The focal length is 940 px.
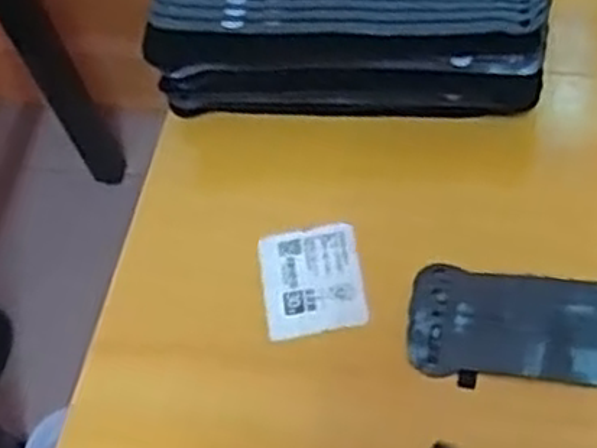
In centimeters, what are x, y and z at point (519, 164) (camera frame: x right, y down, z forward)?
(13.5, -3.7, 56.5)

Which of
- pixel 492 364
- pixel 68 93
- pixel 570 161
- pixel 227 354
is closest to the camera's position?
pixel 492 364

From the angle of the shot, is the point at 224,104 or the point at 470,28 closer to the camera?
the point at 470,28

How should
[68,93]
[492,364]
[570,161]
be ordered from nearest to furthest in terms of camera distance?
[492,364], [570,161], [68,93]

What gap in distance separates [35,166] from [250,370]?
2.401 feet

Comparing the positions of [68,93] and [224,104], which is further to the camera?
[68,93]

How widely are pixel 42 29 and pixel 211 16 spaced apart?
1.791 ft

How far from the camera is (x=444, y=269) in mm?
468

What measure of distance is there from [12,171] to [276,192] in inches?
30.83

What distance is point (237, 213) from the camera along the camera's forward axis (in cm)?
52.9

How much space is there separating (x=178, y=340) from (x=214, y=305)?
2.5 cm

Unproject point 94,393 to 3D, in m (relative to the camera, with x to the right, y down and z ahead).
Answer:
(-0.096, 0.081, 0.464)

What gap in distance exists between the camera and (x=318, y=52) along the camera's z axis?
494mm

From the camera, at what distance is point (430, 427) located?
0.453 metres

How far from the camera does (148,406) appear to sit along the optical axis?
468mm

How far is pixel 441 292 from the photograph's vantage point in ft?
1.508

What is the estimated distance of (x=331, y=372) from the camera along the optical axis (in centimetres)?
47.6

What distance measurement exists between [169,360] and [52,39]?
0.610 m

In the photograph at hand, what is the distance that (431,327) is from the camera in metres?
0.445

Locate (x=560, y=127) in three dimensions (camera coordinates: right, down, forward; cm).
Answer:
(16.0, -5.9, 56.2)

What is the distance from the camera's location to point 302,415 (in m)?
0.470

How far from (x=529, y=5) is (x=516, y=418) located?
0.664 ft

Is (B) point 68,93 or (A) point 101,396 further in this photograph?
(B) point 68,93
